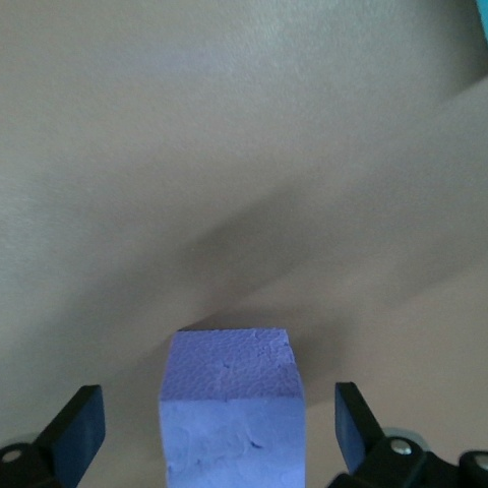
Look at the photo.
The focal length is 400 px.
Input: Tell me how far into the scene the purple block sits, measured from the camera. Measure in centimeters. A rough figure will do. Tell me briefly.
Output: The depth is 15 cm.
